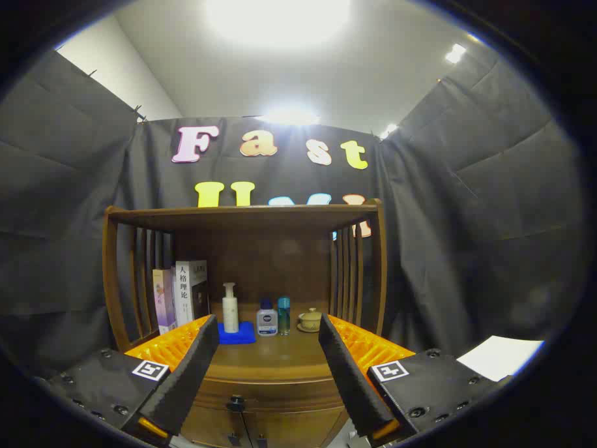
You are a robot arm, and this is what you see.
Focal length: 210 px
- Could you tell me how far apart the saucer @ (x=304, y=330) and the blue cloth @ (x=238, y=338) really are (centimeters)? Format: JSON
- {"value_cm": 19.7}
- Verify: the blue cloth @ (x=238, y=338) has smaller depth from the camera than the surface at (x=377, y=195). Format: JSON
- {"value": true}
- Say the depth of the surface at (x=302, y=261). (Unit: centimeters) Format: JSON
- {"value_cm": 67.8}
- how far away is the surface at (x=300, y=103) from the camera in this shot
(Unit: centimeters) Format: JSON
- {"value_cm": 257.7}
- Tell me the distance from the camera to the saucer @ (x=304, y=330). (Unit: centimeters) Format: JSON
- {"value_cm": 56.0}
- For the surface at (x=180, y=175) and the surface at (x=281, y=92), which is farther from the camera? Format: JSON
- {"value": "surface at (x=281, y=92)"}
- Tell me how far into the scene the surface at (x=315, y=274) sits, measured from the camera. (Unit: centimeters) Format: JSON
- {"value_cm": 67.5}
